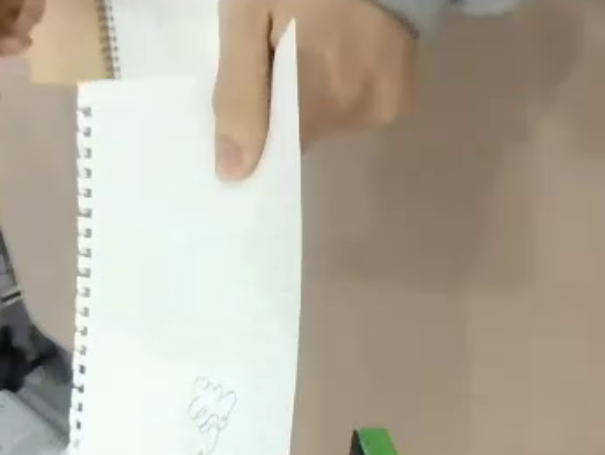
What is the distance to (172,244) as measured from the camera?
8.98 inches

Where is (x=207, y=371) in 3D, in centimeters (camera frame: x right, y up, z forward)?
(-3.2, -4.9, 21.1)

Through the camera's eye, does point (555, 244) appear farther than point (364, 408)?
No

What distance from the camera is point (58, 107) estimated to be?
1.859 ft

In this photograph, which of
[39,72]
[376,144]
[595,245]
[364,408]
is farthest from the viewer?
[39,72]

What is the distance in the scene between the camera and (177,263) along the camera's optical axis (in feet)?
0.743

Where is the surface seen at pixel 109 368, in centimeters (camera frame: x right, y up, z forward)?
(-7.7, -5.6, 24.3)

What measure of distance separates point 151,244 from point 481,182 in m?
0.191

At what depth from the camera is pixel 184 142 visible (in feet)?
0.742

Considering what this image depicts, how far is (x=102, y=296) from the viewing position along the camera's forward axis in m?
0.246

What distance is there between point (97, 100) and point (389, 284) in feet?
0.770

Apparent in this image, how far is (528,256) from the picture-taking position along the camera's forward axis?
1.113ft

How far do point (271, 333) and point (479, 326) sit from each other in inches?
8.74

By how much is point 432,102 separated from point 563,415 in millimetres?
204

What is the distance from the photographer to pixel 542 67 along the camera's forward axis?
29.4 cm

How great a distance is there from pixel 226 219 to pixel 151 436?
0.087 m

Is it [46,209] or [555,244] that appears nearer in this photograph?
[555,244]

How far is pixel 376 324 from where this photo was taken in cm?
43.1

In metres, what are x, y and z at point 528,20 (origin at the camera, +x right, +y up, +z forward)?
(0.112, 0.102, 0.287)

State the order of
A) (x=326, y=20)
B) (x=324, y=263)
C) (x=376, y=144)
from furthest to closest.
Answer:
(x=324, y=263)
(x=376, y=144)
(x=326, y=20)

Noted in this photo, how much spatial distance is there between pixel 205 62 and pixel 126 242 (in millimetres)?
225

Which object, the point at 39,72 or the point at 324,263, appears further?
the point at 39,72

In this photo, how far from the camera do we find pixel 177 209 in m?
0.227
